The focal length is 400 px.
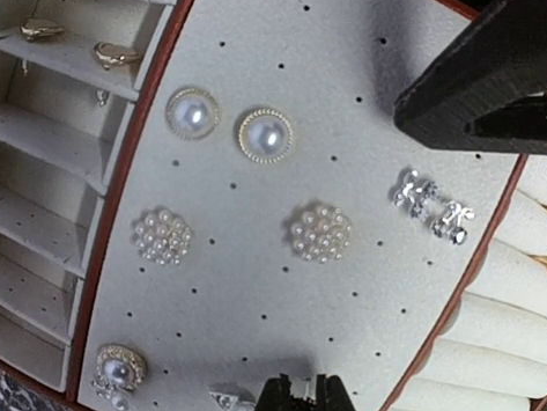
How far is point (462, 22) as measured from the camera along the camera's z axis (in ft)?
0.26

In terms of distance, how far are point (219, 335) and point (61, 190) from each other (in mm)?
64

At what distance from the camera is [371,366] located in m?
0.10

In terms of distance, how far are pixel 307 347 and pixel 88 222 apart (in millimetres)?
73

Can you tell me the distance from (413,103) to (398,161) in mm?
20

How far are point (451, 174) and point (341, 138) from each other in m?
0.03

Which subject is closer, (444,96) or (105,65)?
(444,96)

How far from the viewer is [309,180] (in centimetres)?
8.9

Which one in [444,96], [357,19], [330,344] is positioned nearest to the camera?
[444,96]

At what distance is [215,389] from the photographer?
105 millimetres

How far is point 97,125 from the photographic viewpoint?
10.5cm

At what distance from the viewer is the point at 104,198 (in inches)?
3.65

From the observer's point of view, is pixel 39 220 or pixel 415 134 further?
pixel 39 220

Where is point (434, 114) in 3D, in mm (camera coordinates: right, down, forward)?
(28, -16, 65)

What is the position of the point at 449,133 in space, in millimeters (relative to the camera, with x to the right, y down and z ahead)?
(34, -14, 70)

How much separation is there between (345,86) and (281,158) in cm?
2.1

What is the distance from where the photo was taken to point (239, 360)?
4.02 inches

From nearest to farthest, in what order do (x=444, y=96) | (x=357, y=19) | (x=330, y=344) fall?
1. (x=444, y=96)
2. (x=357, y=19)
3. (x=330, y=344)

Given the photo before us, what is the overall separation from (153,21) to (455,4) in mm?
78

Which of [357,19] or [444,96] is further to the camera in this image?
[357,19]

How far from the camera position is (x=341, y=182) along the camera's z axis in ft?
0.29

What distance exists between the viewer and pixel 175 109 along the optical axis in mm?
85

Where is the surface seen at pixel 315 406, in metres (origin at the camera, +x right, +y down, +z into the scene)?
(0.010, 0.050, 0.089)
